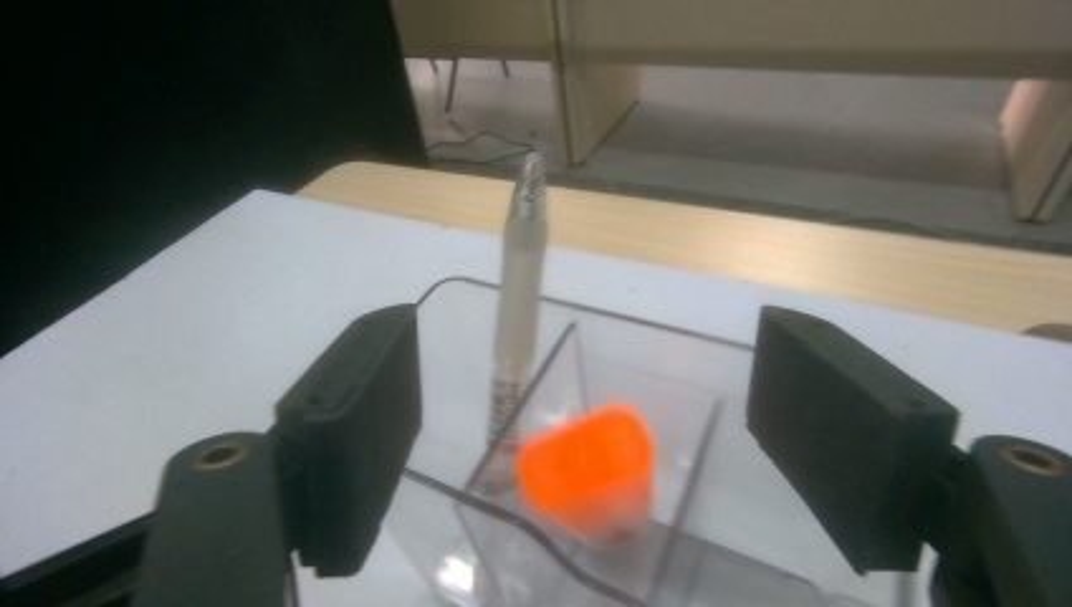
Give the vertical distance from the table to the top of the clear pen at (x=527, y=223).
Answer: 134 mm.
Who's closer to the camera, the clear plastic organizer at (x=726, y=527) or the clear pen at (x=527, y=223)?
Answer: The clear pen.
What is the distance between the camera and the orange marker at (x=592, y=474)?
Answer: 114 mm.
